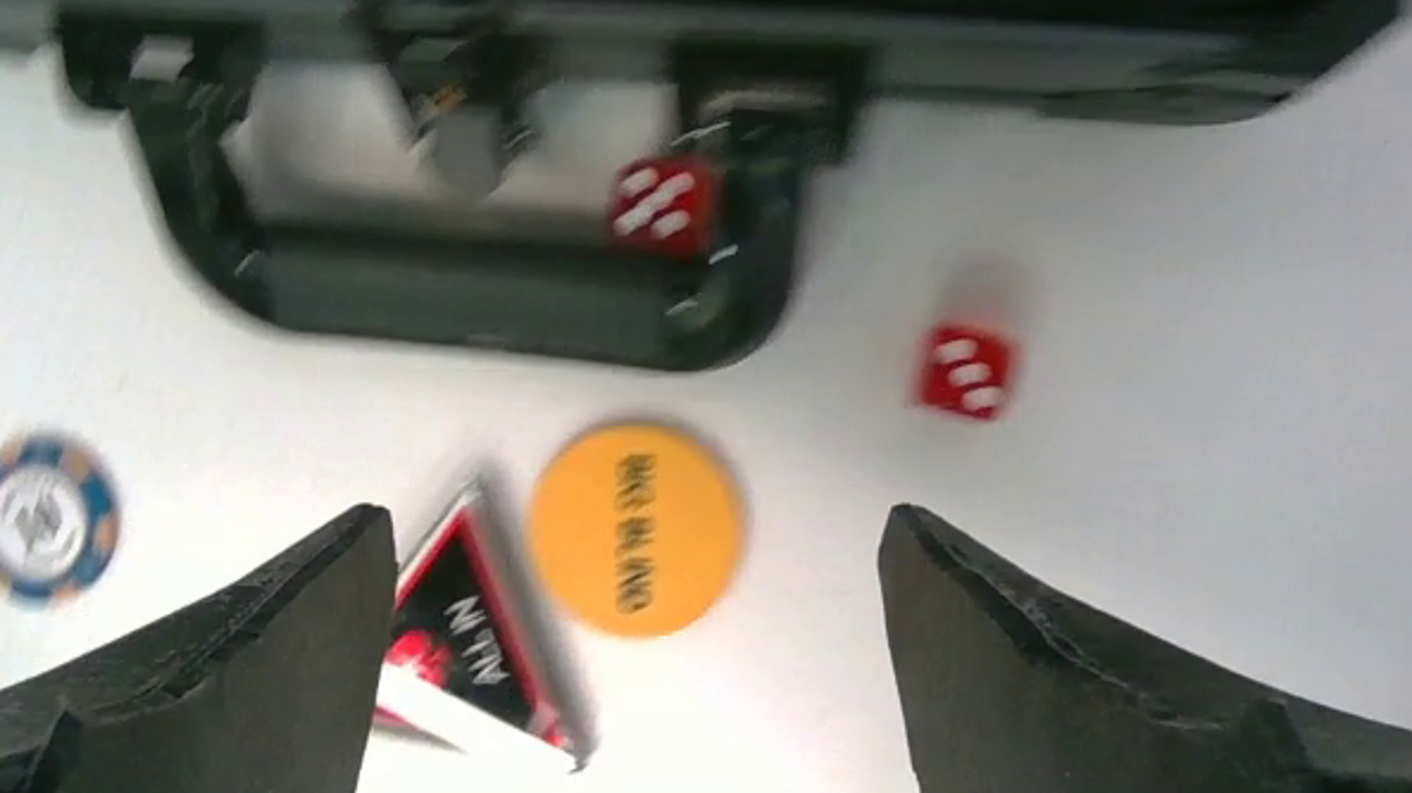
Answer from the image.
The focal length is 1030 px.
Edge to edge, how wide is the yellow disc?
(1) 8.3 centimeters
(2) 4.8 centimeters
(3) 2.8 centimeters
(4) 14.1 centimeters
2

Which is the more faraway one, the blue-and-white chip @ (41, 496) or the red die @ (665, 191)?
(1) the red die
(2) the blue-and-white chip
2

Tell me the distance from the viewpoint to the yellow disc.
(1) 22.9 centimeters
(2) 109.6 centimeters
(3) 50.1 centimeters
1

